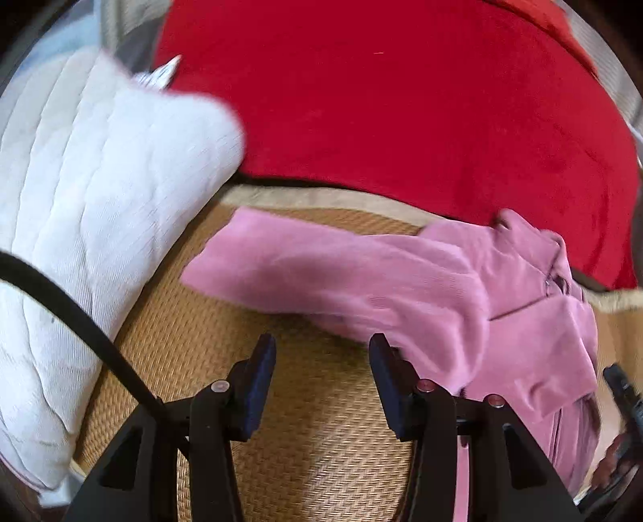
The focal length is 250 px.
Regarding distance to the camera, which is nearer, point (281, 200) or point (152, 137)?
point (152, 137)

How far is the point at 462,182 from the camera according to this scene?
34.2cm

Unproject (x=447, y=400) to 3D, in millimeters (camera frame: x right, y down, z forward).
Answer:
(43, 43, 67)

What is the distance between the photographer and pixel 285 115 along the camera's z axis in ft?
1.051

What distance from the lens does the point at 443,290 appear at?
7.03 inches

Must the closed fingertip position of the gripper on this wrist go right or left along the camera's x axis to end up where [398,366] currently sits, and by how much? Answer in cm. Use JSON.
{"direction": "right", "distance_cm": 3.2}

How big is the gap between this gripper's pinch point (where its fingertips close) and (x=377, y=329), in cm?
6.7

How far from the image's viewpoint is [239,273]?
22.6 centimetres

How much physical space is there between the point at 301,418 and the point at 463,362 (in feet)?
0.456

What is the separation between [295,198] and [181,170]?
17.0cm

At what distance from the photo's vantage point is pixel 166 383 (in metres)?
0.180

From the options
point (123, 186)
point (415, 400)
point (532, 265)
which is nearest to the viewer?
point (415, 400)

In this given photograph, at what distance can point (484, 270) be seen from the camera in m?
0.265

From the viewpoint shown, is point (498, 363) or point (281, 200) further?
point (281, 200)

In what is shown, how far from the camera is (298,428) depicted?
0.172 meters

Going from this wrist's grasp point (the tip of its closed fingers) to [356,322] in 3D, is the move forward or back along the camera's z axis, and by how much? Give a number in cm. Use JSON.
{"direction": "forward", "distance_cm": 5.6}

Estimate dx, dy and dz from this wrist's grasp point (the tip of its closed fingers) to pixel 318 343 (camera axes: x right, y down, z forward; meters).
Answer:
(-0.002, 0.028, 0.083)

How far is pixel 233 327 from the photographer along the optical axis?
0.711 ft

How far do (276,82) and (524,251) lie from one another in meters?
0.469

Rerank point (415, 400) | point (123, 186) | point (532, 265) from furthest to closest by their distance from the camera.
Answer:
point (532, 265) → point (123, 186) → point (415, 400)

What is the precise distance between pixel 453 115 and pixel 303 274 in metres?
0.354

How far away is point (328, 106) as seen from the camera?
31.3 cm

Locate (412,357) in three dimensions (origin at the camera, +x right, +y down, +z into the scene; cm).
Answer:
(6.9, 6.3, 16.8)

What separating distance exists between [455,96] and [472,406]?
428mm

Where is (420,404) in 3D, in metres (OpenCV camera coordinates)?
(0.035, 0.045, 0.071)

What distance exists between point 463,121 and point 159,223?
45.0cm

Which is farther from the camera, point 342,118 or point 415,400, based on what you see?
point 342,118
